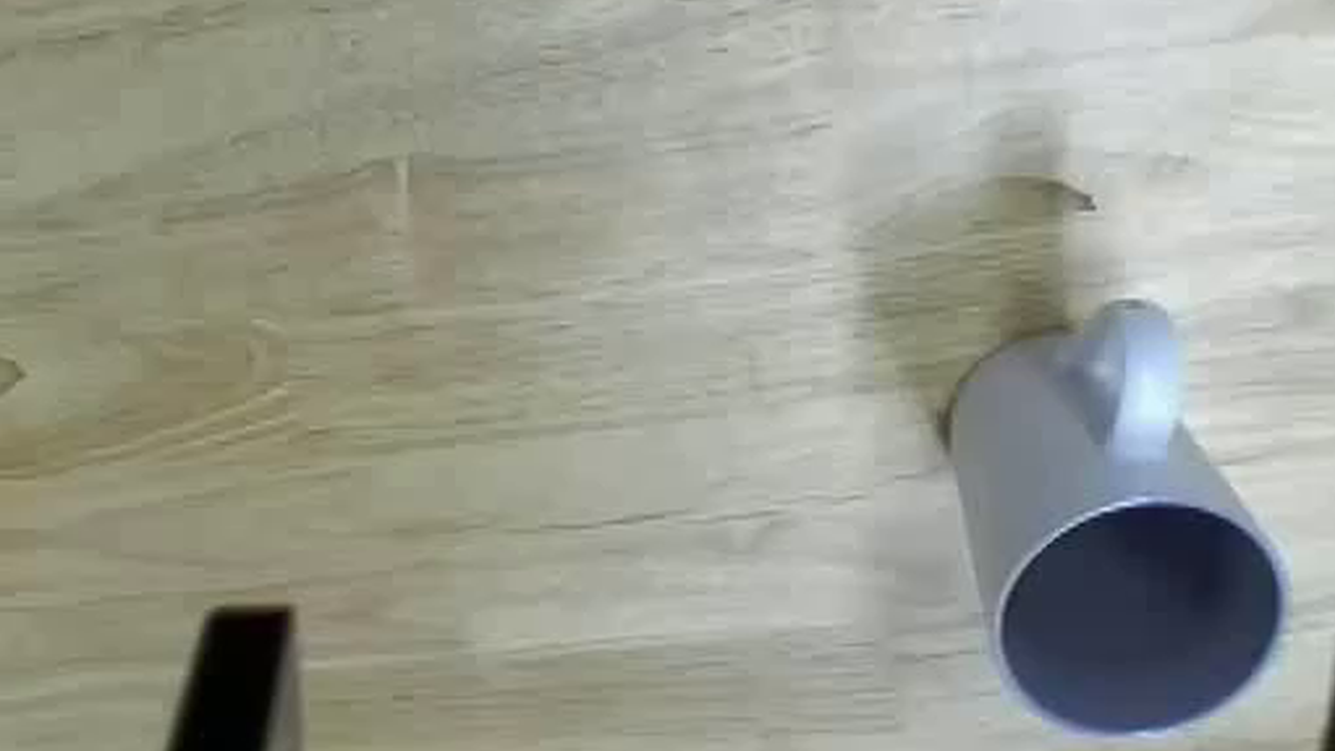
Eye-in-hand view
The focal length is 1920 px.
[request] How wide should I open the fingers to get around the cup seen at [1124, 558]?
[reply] My estimate is 7.4 centimetres.
